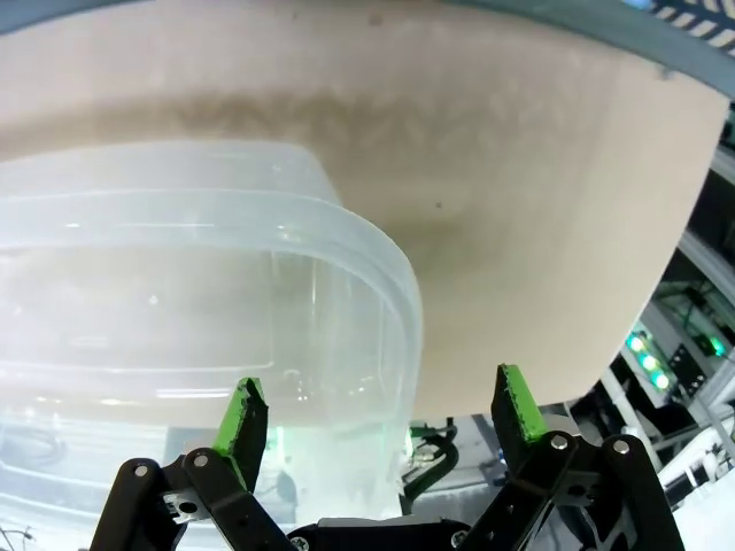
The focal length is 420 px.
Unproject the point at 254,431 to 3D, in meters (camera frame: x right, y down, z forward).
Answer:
(-0.035, 0.045, 0.119)

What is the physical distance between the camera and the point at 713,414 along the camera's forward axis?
819 millimetres

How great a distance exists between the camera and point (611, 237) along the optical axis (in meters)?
0.210

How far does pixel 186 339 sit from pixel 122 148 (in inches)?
4.30

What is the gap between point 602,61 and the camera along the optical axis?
0.145 metres

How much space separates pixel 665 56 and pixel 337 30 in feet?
0.507

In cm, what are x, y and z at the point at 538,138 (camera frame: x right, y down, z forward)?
(7.5, -6.4, 16.7)

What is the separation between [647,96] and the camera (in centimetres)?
15.6

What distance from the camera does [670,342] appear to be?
105.9cm

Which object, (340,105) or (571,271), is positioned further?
(571,271)

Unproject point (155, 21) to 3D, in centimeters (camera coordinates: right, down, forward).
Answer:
(-7.6, -9.4, 11.5)

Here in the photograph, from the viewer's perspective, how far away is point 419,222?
0.186 m

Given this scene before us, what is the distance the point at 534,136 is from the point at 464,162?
0.114 ft

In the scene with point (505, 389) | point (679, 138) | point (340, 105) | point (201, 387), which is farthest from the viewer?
point (201, 387)

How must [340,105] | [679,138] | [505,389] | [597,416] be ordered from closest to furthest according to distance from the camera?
1. [505,389]
2. [340,105]
3. [679,138]
4. [597,416]

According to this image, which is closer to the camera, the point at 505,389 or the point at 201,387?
the point at 505,389

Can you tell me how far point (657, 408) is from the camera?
55.00 inches

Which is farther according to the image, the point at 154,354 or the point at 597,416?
the point at 597,416

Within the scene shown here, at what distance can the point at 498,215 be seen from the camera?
190mm

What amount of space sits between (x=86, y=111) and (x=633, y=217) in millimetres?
275

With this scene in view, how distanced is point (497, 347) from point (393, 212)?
4.88 inches

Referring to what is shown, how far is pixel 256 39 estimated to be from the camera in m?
0.127

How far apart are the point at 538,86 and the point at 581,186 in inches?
2.36
